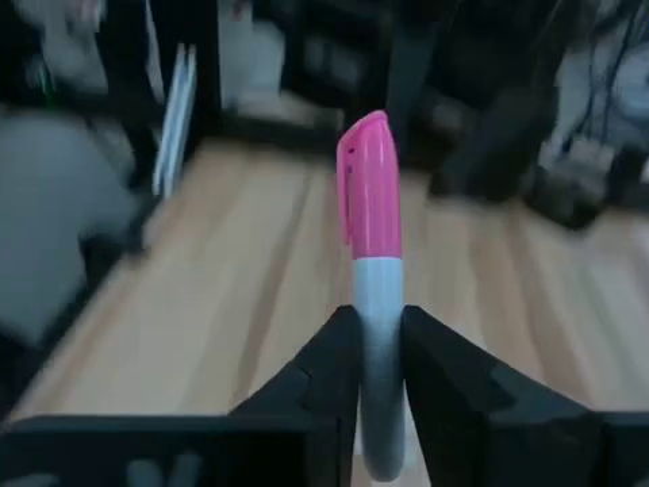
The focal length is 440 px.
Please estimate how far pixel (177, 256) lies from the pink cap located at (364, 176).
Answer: Close to 13.1in.
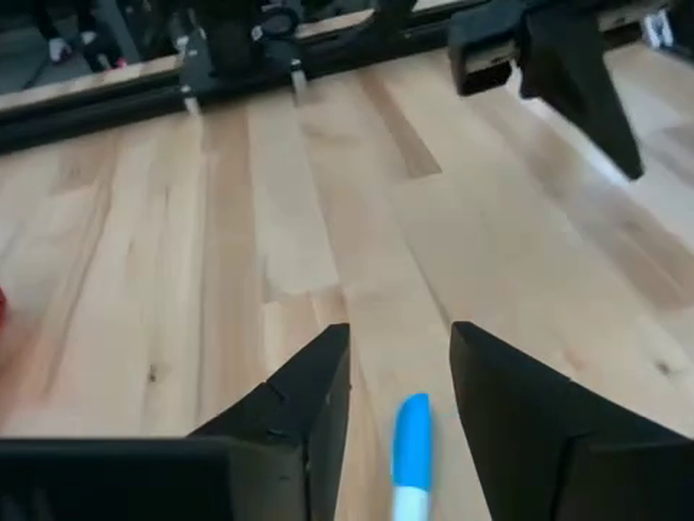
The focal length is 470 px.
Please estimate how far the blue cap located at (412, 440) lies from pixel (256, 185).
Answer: Close to 9.0in.
